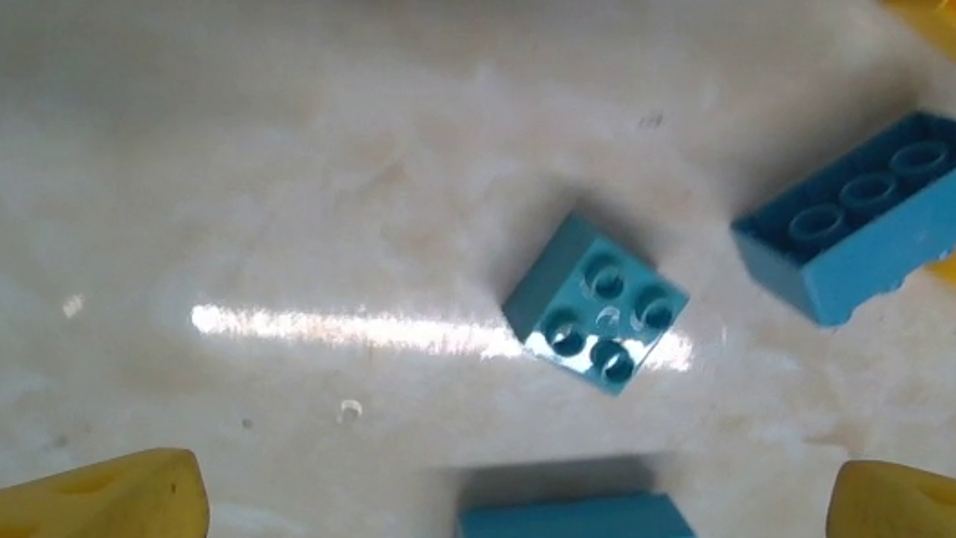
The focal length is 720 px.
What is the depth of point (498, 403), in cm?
19.3
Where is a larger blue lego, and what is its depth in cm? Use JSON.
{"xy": [884, 211], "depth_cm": 17.6}
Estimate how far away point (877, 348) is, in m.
0.222
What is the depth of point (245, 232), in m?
0.162
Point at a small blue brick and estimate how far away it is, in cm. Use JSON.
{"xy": [591, 310], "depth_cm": 16.9}
